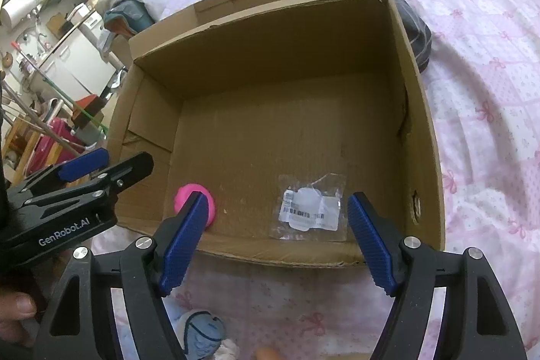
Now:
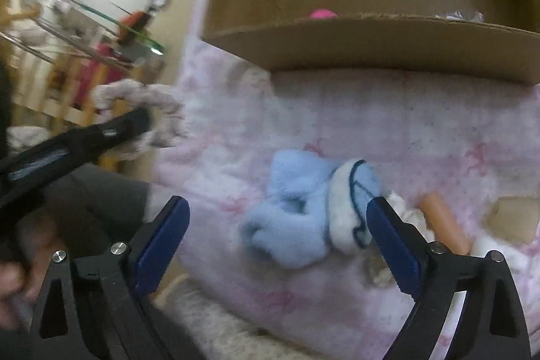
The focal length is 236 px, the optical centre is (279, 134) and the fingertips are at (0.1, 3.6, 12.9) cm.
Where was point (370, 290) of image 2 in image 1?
out of view
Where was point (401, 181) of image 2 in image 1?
[245, 333]
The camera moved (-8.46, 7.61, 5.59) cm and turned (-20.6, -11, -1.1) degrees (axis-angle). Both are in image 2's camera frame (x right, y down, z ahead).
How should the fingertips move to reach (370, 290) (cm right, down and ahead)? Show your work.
In image 1: out of view, so can't triangulate
Depth ≈ 12.4 cm
Right of the camera ≈ 6.1 cm
Down from the camera ≈ 10.4 cm
From the fingertips = (right, down, depth) − fingertips = (6.1, 10.4, 12.4) − (0.1, 3.6, 12.9) = (6.0, 6.8, -0.5) cm
If I closed now, would that point be between the fingertips? no
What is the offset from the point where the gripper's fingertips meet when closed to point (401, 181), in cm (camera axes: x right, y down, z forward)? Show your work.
In image 1: (245, 333)
Lens distortion: too large to triangulate
Depth ≈ 15.0 cm
Right of the camera ≈ 8.7 cm
Down from the camera ≈ 3.3 cm
From the fingertips = (right, down, depth) − fingertips = (8.7, 3.3, 15.0) − (0.1, 3.6, 12.9) = (8.6, -0.3, 2.1) cm
If I closed now, would that point be between the fingertips? no
